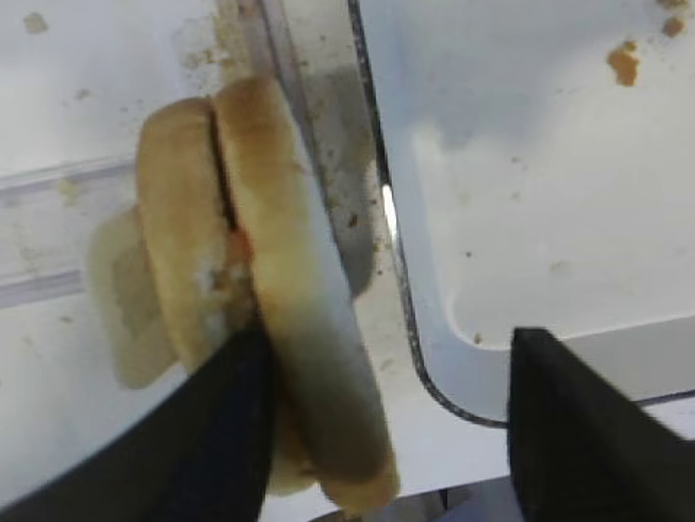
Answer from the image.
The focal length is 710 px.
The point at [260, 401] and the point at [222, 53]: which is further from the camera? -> the point at [222, 53]
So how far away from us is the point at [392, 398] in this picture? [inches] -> 9.2 inches
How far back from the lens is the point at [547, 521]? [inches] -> 4.0 inches
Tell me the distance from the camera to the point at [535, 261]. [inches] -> 8.3 inches
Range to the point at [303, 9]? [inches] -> 7.2 inches
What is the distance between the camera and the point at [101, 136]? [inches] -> 7.7 inches
